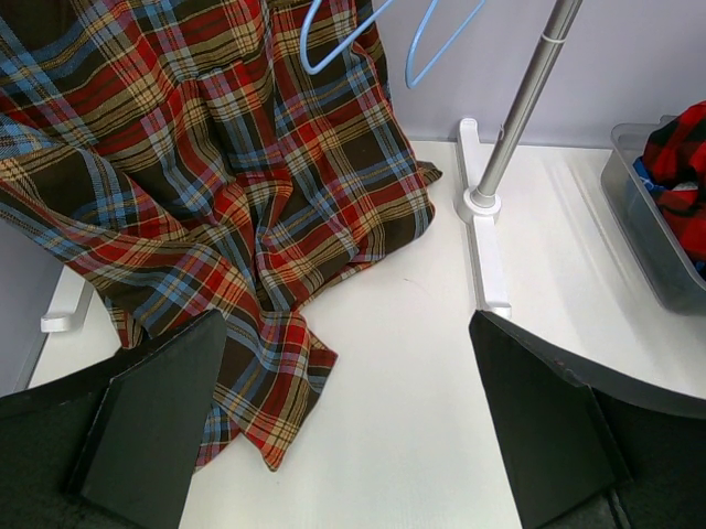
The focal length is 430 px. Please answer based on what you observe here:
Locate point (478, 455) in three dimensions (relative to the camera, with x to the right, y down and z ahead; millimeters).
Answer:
(124, 188, 428)

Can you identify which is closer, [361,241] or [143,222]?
[143,222]

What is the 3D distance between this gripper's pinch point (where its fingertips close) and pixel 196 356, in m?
0.05

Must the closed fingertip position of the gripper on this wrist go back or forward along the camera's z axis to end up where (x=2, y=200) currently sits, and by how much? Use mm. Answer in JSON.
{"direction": "forward", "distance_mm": 130}

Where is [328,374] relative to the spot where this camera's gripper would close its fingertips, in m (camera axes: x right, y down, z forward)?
(-0.026, 0.092, 0.304)

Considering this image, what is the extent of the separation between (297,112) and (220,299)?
0.24 m

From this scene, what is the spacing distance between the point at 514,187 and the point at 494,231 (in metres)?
0.13

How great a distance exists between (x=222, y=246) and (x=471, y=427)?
325 mm

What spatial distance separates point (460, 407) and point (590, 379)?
1.295ft

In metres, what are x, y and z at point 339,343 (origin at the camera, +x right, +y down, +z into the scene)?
(-0.017, 0.084, 0.485)

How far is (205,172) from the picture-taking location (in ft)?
1.42

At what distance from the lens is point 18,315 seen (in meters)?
0.46

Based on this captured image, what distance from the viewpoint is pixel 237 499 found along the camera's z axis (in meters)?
0.39

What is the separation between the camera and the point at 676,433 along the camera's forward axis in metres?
0.06

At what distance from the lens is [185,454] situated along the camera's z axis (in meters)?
0.12

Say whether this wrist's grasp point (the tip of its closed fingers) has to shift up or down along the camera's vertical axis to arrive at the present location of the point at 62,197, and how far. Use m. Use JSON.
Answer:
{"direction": "up", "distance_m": 0.068}

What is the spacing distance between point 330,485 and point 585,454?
0.37 m

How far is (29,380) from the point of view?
0.44m

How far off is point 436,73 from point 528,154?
0.21 meters

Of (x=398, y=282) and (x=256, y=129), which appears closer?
(x=256, y=129)

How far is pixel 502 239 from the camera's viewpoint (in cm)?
59.8

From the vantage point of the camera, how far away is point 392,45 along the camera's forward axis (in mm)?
599

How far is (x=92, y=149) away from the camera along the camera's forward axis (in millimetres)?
346

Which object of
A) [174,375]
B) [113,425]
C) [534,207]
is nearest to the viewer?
[113,425]

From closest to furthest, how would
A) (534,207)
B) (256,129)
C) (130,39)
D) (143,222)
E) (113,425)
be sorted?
(113,425) → (130,39) → (143,222) → (256,129) → (534,207)

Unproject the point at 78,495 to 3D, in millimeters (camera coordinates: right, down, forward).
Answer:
(-46, 38, 71)

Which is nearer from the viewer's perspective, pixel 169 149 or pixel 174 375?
pixel 174 375
